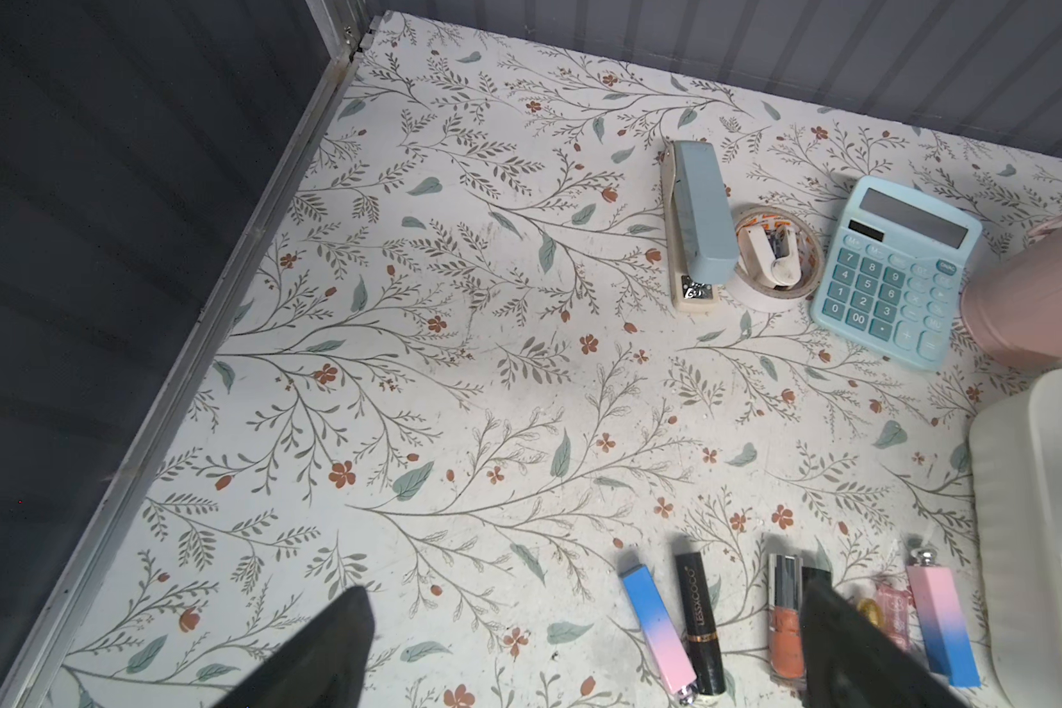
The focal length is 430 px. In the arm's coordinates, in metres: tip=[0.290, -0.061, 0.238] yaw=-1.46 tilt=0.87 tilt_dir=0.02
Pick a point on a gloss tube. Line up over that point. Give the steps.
Gloss tube: pixel (662, 639)
Where the gripper would land: (549, 569)
Error right in the picture ≈ 0.072 m
Error up in the picture ≈ -0.039 m
Picture right, in the arm's axes = (cos(yaw), sin(yaw)) = (cos(-1.46), sin(-1.46)) = (0.111, -0.994)
Picture up, in the arm's axes = (-sin(yaw), cos(yaw)) = (0.994, 0.111)
Move = error right × picture right + error up × picture up = 0.072 × (0.111, -0.994) + (-0.039) × (0.994, 0.111) = (-0.031, -0.076) m
New position = tip + move = (0.290, -0.061) + (-0.031, -0.076) = (0.259, -0.137) m
Distance to move = √((-0.031)² + (-0.076)²) = 0.082 m
Lined up before moving (within 0.02 m)? 0.082 ≥ 0.02, so no
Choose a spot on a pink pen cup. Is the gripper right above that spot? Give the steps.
Pink pen cup: pixel (1059, 300)
Where the gripper would land: (549, 569)
Error right in the picture ≈ 0.387 m
Error up in the picture ≈ 0.176 m
Picture right, in the arm's axes = (cos(yaw), sin(yaw)) = (cos(-1.46), sin(-1.46)) = (0.111, -0.994)
Picture up, in the arm's axes = (-sin(yaw), cos(yaw)) = (0.994, 0.111)
Move = error right × picture right + error up × picture up = 0.387 × (0.111, -0.994) + 0.176 × (0.994, 0.111) = (0.218, -0.365) m
New position = tip + move = (0.290, -0.061) + (0.218, -0.365) = (0.508, -0.426) m
Distance to move = √(0.218² + (-0.365)²) = 0.425 m
Lined up (within 0.02 m)? 0.425 ≥ 0.02, so no
